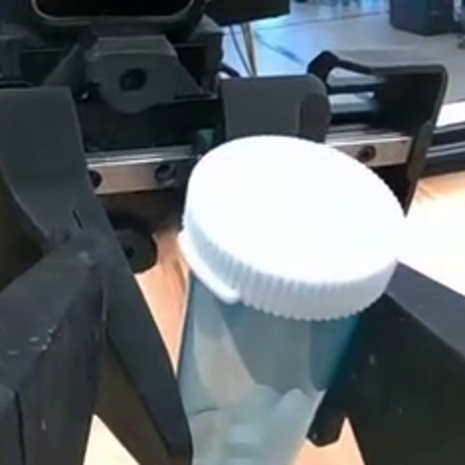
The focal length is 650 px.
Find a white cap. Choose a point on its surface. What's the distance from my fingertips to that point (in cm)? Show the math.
Where the fingertips would meet: at (221, 250), depth ~ 10.9 cm
White cap: at (295, 230), depth ~ 7.7 cm
Ahead = object depth - fingertip depth = 7.7 - 10.9 = -3.2 cm
Right of the fingertips ~ 0.6 cm
Down from the fingertips ~ -0.8 cm
Distance = sqrt(ahead**2 + right**2 + down**2) = sqrt((-3.2)**2 + 0.6**2 + (-0.8)**2) = 3.4 cm
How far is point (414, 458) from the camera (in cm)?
7.4
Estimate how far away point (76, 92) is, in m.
0.171
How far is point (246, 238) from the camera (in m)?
0.075
